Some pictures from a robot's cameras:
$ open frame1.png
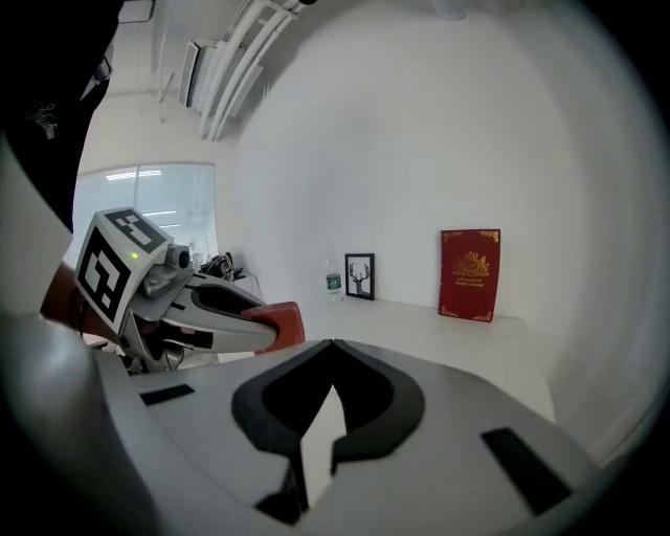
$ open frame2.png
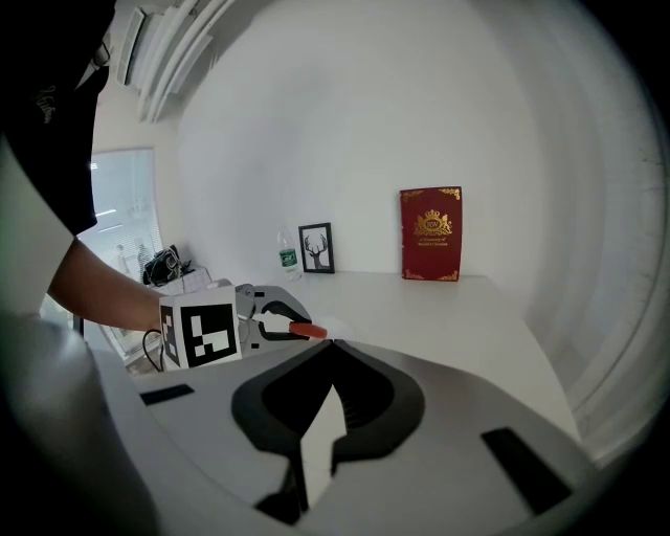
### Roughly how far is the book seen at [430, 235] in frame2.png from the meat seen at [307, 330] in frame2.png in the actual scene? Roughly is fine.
404 millimeters

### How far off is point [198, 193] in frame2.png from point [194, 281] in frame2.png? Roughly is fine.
804 millimeters

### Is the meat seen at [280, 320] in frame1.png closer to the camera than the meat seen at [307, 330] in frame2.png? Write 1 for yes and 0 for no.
1

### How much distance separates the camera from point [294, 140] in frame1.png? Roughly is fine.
862 millimeters

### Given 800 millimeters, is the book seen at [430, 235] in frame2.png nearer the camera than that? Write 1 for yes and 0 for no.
1

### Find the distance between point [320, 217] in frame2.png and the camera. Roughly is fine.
597 millimeters

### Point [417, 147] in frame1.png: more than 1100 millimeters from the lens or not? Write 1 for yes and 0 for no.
0

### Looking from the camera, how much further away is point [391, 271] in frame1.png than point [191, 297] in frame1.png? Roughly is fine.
492 millimeters

